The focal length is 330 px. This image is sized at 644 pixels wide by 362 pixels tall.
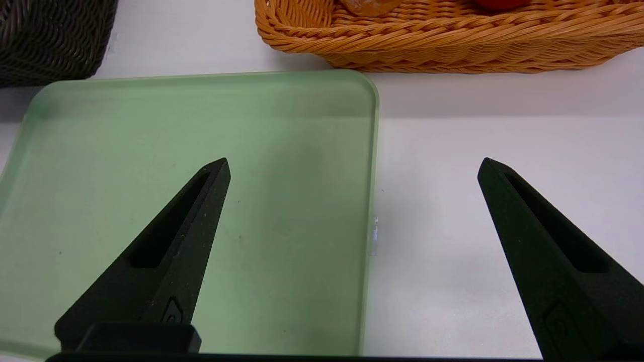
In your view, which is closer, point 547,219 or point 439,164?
point 547,219

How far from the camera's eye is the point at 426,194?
10.33 inches

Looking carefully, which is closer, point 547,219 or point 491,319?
point 547,219

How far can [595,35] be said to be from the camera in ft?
0.62

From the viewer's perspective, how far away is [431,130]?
281 millimetres

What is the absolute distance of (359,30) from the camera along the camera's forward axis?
0.720 feet

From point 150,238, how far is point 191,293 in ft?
0.06

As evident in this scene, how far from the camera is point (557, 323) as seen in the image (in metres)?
0.08

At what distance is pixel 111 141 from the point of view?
339mm

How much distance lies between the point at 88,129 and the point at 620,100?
0.50m

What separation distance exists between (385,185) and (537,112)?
13.8cm

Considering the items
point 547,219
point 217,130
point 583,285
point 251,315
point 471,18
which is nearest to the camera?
point 583,285

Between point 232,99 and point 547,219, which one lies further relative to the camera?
point 232,99

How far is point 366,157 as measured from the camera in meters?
0.28

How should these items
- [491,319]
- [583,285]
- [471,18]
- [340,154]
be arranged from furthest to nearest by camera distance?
[340,154]
[491,319]
[471,18]
[583,285]

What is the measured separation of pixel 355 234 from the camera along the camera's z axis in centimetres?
26.0

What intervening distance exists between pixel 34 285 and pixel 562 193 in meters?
0.46

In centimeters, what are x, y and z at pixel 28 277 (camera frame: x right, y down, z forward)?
(-27.9, 8.7, 30.6)

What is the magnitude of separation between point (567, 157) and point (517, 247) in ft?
0.66

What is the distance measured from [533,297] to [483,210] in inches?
6.76

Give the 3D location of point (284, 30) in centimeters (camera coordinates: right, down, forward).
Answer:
(-2.9, -10.9, 23.1)

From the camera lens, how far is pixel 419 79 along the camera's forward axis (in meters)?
0.30

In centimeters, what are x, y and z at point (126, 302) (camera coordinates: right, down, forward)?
(-4.1, 2.4, 6.8)
